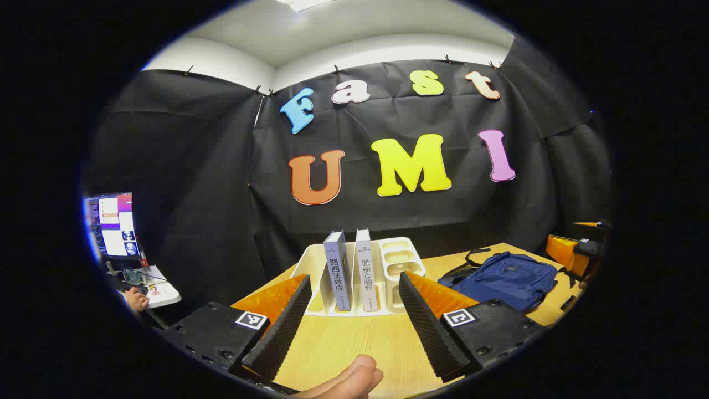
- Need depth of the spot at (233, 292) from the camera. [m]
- Its depth is about 0.625 metres.
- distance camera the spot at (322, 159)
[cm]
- I'd estimate 83.9 centimetres.
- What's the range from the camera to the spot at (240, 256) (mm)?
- It's about 737 millimetres away.
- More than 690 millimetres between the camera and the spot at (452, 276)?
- No
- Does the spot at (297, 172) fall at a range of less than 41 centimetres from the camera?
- No
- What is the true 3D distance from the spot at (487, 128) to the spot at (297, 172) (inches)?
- It's about 40.1 inches.
